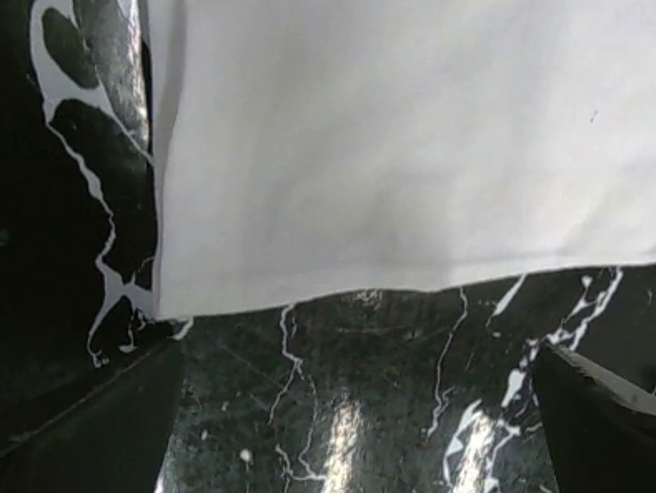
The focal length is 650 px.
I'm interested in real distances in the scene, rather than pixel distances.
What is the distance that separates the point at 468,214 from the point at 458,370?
0.053m

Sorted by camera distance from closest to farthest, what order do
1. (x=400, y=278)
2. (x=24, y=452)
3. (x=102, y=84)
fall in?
(x=24, y=452)
(x=102, y=84)
(x=400, y=278)

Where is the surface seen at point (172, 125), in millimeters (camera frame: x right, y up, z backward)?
(-31, 24, -133)

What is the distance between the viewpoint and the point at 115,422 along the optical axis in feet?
0.377

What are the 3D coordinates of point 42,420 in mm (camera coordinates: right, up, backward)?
(-42, -26, -96)

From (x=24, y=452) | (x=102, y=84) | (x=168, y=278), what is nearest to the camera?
(x=24, y=452)

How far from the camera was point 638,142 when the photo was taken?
19.2 cm

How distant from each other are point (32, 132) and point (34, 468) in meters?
0.064

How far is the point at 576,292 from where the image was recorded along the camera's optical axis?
208 millimetres

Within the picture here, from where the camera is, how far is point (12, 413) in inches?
3.91

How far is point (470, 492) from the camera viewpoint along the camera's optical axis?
0.747 ft

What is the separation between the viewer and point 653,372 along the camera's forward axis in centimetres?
24.9

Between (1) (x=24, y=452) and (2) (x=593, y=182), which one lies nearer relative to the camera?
(1) (x=24, y=452)

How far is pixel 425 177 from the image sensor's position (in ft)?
0.540

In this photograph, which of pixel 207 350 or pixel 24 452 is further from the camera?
pixel 207 350

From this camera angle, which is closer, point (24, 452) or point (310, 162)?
point (24, 452)

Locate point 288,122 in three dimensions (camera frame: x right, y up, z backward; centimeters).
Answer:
(-0.8, 2.7, -14.4)

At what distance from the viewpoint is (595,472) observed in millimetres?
108

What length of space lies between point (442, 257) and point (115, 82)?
94mm

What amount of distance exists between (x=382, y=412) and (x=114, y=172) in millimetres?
105

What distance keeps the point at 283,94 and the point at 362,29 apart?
0.022 meters

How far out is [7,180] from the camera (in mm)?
124
